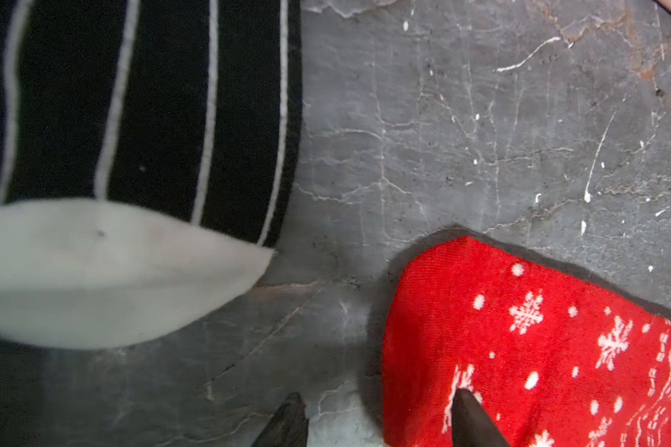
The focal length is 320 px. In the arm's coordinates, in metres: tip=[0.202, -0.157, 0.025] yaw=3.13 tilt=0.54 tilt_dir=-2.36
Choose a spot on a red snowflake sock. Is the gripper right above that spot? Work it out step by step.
Red snowflake sock: pixel (614, 395)
Spot straight below the gripper: (361, 386)
Error right in the image: about 0.112 m
Error up in the image: about -0.021 m
Image right, in the arm's axes = (cos(yaw), sin(yaw)) = (cos(3.13), sin(3.13)) = (-1.000, 0.012)
Image up, in the arm's axes = (-sin(yaw), cos(yaw)) = (-0.012, -1.000)
Move = error right * image right + error up * image up = 0.112 * (-1.000, 0.012) + (-0.021) * (-0.012, -1.000) = (-0.112, 0.022) m
Target = tip + move = (0.202, -0.157) + (-0.112, 0.022) = (0.090, -0.135) m
Distance to move = sqrt((-0.112)^2 + 0.022^2) = 0.114 m
Lined up (within 0.02 m)? 0.114 >= 0.02, so no
